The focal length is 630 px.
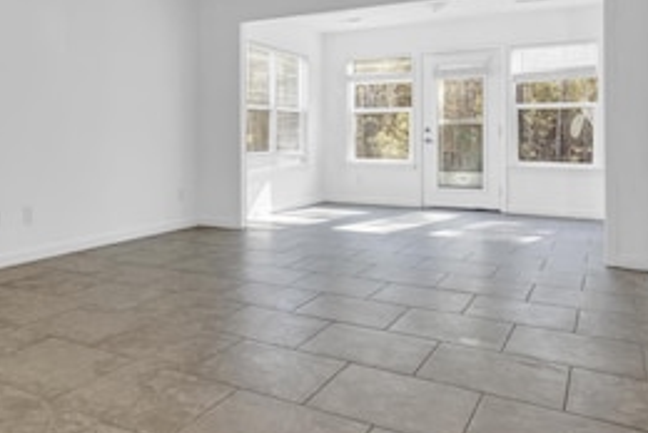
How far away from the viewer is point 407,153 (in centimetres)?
921

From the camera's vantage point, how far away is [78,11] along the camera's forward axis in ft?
16.1

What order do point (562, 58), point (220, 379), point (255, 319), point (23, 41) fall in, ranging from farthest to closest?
1. point (562, 58)
2. point (23, 41)
3. point (255, 319)
4. point (220, 379)

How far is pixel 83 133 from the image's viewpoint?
510cm

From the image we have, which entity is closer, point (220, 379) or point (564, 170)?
point (220, 379)

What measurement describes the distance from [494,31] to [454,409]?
6.76 meters

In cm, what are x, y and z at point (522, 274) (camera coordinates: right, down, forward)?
(127, 35, 502)

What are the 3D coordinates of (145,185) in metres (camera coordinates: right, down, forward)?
(-1.77, -0.31, 6.01)

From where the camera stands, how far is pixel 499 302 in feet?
13.8

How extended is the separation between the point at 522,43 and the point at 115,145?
5290 millimetres

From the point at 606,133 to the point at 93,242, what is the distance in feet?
13.5

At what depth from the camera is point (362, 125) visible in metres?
9.42

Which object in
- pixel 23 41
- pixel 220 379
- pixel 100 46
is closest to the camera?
pixel 220 379

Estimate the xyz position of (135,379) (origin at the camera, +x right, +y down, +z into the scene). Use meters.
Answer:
(-0.79, 0.66, 2.60)

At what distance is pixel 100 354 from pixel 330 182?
6893 millimetres

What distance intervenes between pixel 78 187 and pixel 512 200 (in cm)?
560

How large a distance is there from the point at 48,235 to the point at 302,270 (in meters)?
2.03

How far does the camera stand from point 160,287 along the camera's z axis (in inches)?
163

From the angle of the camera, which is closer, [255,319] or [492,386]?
[492,386]

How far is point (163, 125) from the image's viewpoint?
6205 millimetres

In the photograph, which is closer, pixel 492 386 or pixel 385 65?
pixel 492 386

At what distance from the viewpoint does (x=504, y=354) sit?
3.26m

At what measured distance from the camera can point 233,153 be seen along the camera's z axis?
261 inches
